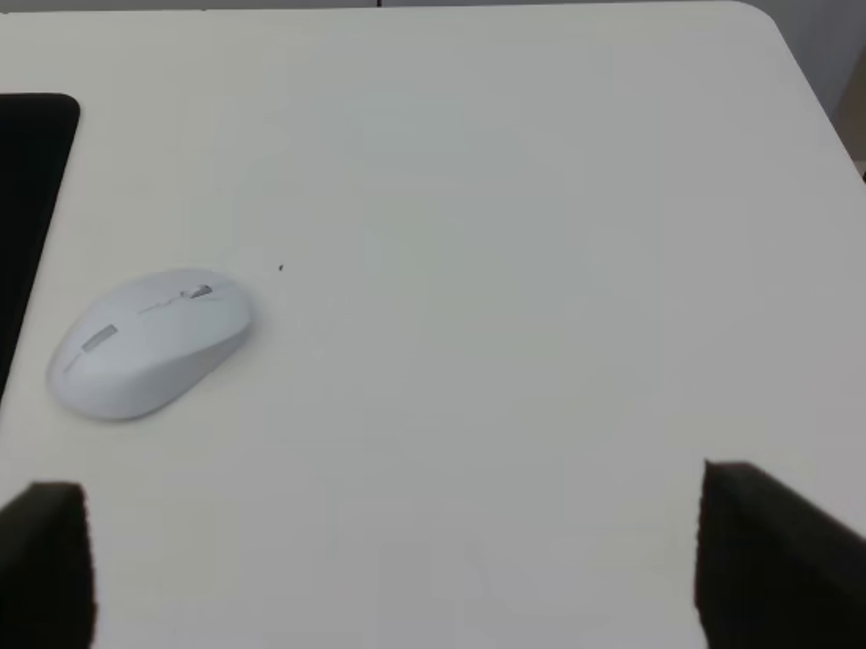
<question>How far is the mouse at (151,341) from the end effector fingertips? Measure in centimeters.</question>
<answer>about 34.7 centimeters</answer>
